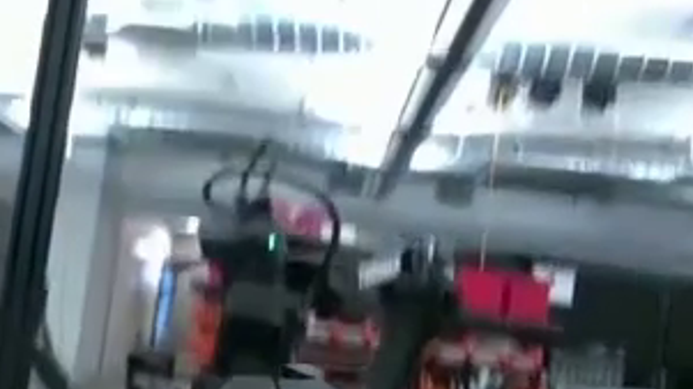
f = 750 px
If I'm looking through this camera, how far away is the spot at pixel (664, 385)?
368.3 centimetres
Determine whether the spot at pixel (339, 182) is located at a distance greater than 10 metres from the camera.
no
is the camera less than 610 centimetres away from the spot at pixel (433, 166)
yes
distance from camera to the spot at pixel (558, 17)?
390.8 centimetres
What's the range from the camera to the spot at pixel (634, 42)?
396.7 centimetres
